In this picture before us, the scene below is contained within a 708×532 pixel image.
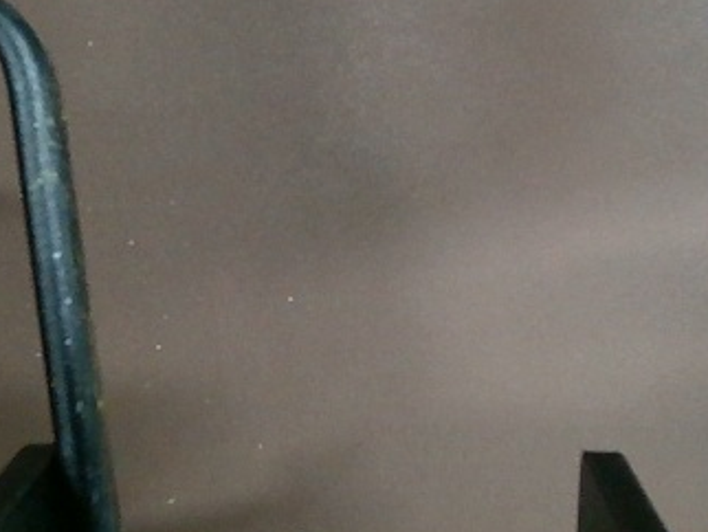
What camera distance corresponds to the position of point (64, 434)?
0.462ft

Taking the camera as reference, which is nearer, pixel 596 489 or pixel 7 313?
pixel 596 489

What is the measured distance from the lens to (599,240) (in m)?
0.30

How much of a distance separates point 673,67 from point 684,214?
54mm

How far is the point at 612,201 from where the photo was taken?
0.986ft

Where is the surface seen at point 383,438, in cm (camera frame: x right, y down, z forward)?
(1.0, 5.8, 29.7)

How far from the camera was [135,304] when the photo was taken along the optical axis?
11.20 inches

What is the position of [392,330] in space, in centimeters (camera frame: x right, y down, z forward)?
(1.3, 2.2, 29.5)

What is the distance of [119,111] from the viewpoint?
0.28 m

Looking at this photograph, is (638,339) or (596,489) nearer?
(596,489)

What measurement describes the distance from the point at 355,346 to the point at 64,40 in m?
0.14

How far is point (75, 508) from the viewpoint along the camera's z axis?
144 millimetres

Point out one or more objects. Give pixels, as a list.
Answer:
- handle bar [53,260]

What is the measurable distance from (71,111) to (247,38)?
0.06 m

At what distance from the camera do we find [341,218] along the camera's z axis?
0.953 feet

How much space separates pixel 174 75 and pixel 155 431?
0.12m

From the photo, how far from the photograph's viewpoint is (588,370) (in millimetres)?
304
